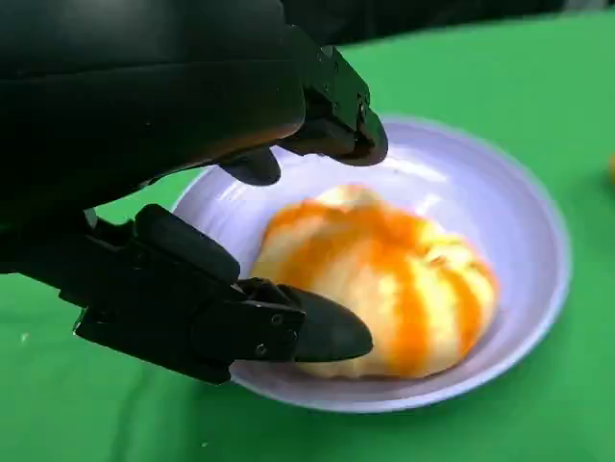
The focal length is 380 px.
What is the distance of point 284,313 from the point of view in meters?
0.100

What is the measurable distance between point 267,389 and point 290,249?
0.057 m

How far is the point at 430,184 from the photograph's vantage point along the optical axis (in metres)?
0.237

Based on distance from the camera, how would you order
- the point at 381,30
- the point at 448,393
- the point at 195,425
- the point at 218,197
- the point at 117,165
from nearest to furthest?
1. the point at 117,165
2. the point at 448,393
3. the point at 195,425
4. the point at 218,197
5. the point at 381,30

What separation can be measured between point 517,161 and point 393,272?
6.36 inches

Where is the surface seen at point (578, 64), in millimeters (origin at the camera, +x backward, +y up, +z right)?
(-339, 153, 241)

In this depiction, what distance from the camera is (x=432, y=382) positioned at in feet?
0.442

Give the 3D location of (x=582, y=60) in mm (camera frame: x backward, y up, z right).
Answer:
(-344, 159, 248)

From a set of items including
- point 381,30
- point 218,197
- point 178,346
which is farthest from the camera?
point 381,30

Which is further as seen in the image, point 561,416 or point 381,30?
point 381,30

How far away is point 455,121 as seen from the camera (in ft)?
0.963

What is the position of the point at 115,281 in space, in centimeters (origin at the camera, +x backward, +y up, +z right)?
(-8.2, -1.1, -4.3)

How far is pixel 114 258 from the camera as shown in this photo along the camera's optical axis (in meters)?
0.081

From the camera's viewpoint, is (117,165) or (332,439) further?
(332,439)

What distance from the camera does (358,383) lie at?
14.2cm

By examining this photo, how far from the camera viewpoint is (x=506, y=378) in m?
0.149

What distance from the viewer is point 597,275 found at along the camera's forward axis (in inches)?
6.97

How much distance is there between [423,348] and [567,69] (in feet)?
1.089

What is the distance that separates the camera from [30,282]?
8.80 inches

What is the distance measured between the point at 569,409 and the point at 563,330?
0.114 feet

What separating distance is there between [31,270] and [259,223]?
159 millimetres

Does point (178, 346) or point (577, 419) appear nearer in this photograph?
point (178, 346)

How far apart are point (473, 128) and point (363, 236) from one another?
18.1 centimetres
